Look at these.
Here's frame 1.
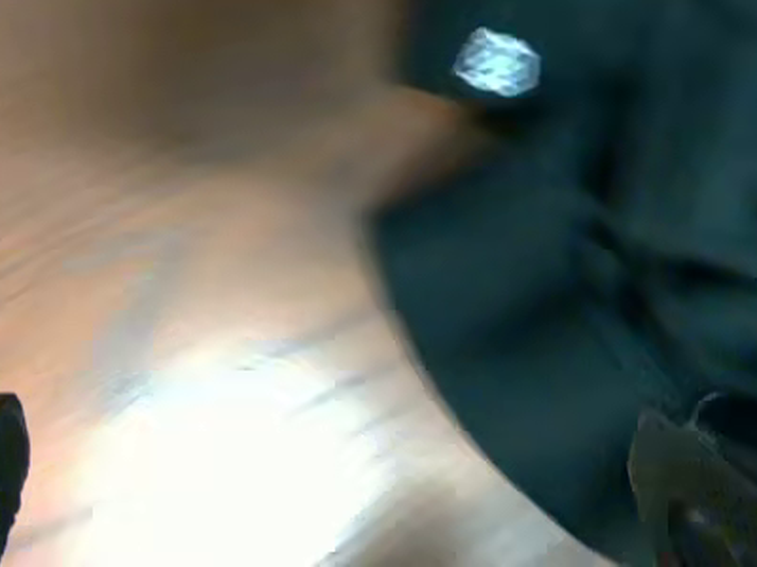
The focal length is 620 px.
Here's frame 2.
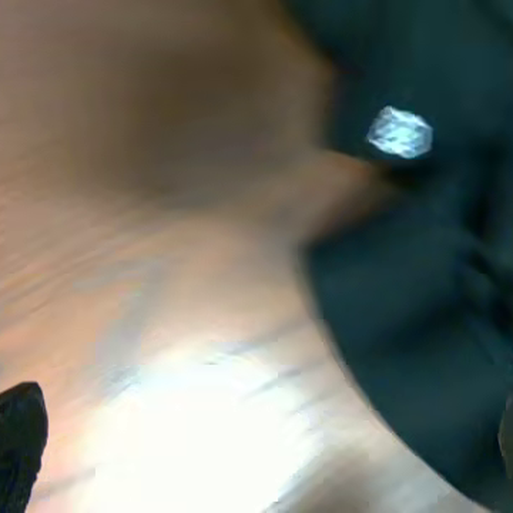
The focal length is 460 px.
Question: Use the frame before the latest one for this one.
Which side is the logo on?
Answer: right

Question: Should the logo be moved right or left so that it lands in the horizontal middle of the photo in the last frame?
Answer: left

